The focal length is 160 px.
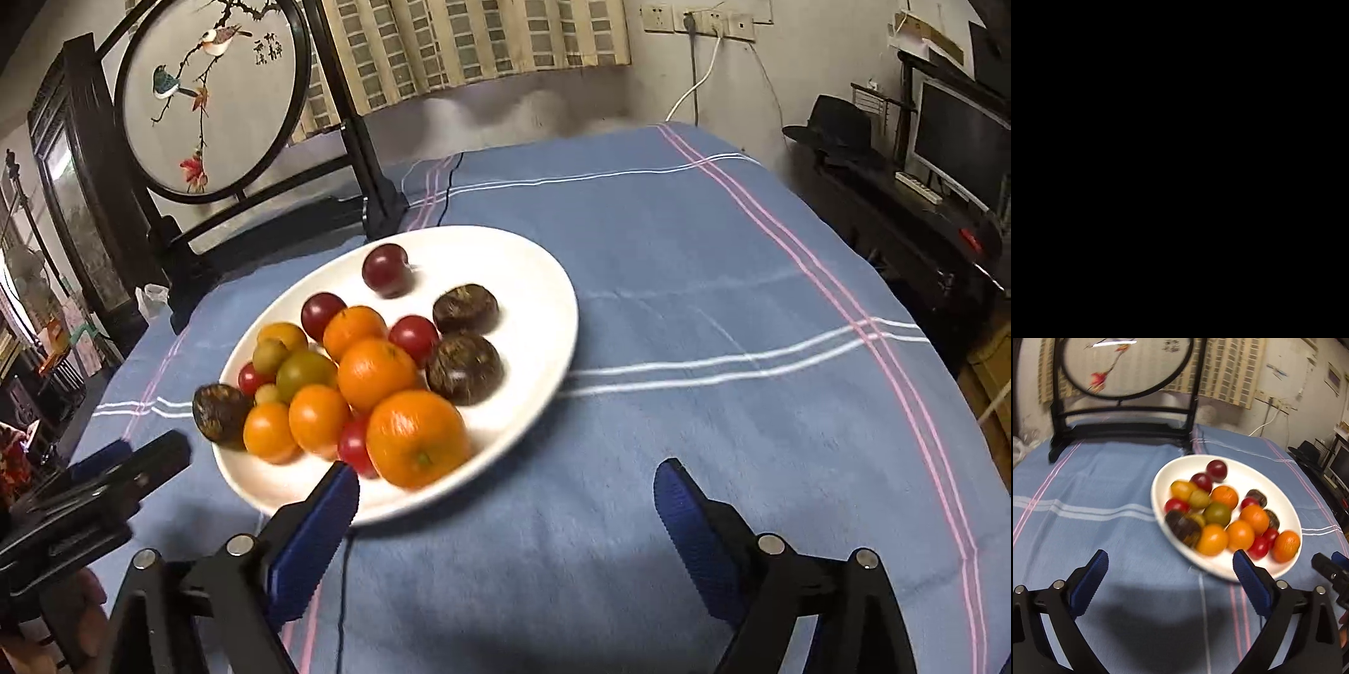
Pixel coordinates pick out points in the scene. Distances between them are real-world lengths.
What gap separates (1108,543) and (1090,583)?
0.358 ft

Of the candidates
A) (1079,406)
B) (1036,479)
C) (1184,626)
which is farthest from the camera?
(1079,406)

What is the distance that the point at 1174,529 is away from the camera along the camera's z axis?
0.150 metres

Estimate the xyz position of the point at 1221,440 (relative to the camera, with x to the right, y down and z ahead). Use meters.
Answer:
(0.138, -0.219, 0.489)

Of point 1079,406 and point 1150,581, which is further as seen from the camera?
point 1079,406

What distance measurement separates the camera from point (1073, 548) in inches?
6.36

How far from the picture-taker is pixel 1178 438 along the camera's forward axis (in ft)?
1.204

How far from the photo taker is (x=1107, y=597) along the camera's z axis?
13.3 centimetres

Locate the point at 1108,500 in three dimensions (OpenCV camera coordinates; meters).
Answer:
(-0.112, -0.009, 0.229)

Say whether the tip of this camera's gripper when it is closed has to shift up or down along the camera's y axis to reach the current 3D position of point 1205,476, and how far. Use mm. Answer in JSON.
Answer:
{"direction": "up", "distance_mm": 82}

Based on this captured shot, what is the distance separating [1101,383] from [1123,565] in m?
0.364

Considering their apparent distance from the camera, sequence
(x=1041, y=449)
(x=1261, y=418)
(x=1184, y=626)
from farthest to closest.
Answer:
1. (x=1261, y=418)
2. (x=1041, y=449)
3. (x=1184, y=626)

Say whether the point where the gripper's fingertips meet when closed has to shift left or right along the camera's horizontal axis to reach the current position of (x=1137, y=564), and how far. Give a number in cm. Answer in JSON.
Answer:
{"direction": "left", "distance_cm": 3.9}

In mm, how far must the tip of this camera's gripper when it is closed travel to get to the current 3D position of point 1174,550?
61

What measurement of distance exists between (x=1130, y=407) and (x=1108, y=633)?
0.403 m

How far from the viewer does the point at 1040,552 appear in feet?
0.459

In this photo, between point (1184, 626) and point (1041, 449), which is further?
point (1041, 449)

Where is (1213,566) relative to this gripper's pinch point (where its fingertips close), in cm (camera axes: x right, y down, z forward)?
(4.2, 2.3, 1.7)

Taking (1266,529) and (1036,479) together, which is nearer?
(1266,529)

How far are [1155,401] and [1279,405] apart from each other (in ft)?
2.983

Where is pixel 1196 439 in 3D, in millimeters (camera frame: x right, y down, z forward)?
(50, -203, 454)

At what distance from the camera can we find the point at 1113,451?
0.334 meters

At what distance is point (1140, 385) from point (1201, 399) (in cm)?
77.0

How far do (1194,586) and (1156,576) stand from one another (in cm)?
4.4

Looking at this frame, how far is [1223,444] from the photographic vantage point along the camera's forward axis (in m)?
0.467

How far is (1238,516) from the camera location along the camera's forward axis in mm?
245

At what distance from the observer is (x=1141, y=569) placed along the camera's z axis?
164 mm
